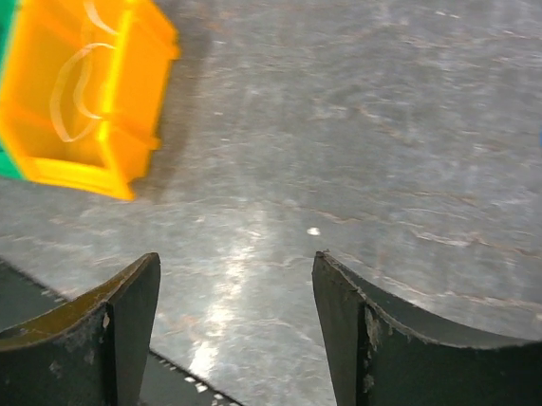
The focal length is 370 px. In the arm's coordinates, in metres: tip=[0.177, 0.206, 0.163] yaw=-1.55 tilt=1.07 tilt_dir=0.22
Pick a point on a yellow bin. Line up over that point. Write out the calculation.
Yellow bin: at (91, 54)
Where the gripper would land: (302, 268)
Gap right in the image ≈ -0.201 m
Gap up in the image ≈ 0.219 m
Image right, in the arm's axes = (cos(yaw), sin(yaw)) = (cos(-1.55), sin(-1.55)) = (0.021, -1.000)
Image up, in the arm's axes = (-sin(yaw), cos(yaw)) = (1.000, 0.021)
Move = gap right × image right + gap up × image up = -0.201 × (0.021, -1.000) + 0.219 × (1.000, 0.021) = (0.215, 0.206) m
New position = tip + move = (0.177, 0.206) + (0.215, 0.206) = (0.392, 0.412) m
Distance to move = √(0.215² + 0.206²) = 0.298 m
Lined up before moving (within 0.02 m)? 0.298 ≥ 0.02, so no
